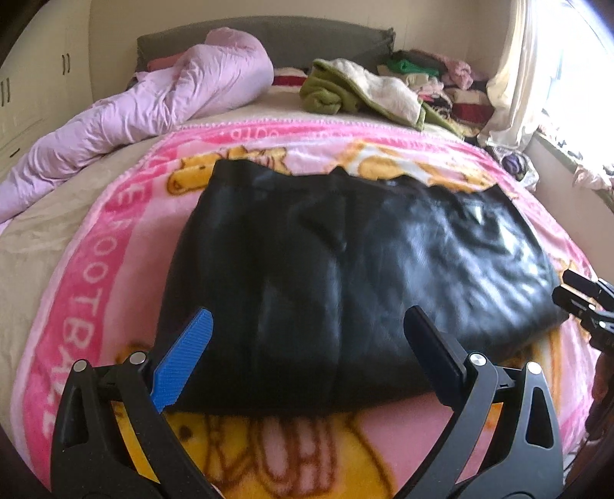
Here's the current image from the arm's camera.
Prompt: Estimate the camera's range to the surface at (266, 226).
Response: Around 18.9 cm.

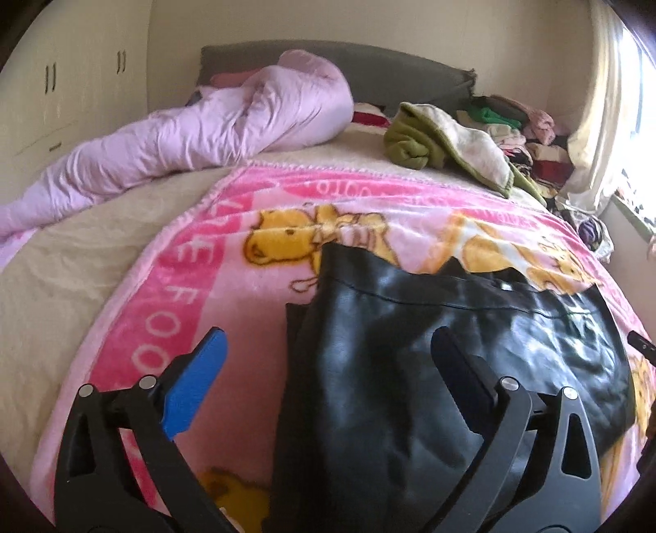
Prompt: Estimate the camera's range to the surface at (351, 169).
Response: Around 58.4 cm.

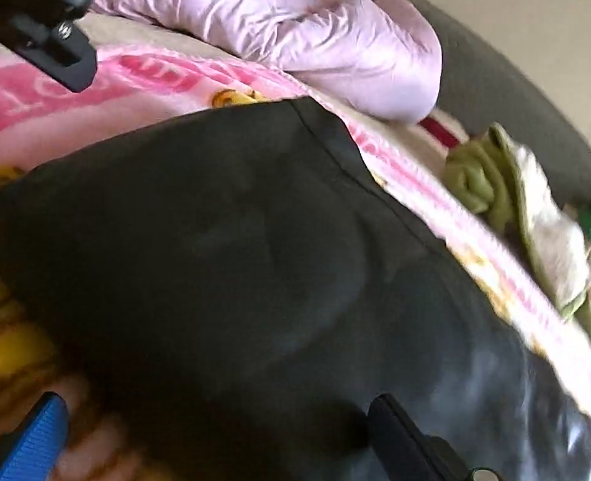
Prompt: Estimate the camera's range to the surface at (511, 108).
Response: Around 165.4 cm.

